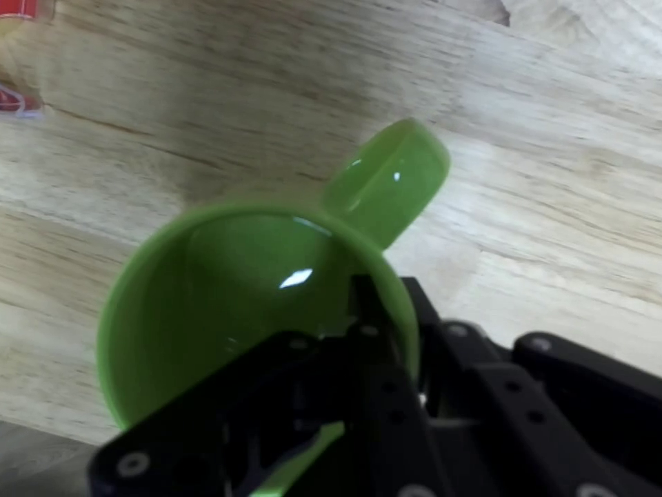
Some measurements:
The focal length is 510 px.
Prompt: The spot at 638,257 and the mug at 238,275: which one is nearer to the camera?
Response: mug at 238,275

Prompt: what is distance between the spot at 638,257 and the mug at 238,275
(in inches) Just the number.
Response: 8.1

Prompt: What is the distance between the spot at 89,71 and the spot at 212,268, measured point to point, in inches? Just the number.
Response: 4.5

Prompt: Would you say the spot at 106,190 or the spot at 150,308 is farther from the camera?
Response: spot at 106,190

Prompt: From where this photo was taken, how far away is the spot at 145,464, in inches? Just the number.
Response: 3.2

Prompt: How far from the spot at 106,190 is the spot at 150,308, in inches? Just the number.
Response: 4.2

Prompt: Could you estimate how far the spot at 212,268 is from the camera, in inches? Just the number.
Response: 8.4

Prompt: Which of the spot at 89,71 and the spot at 552,232 is at the greater distance from the camera?
Response: spot at 552,232

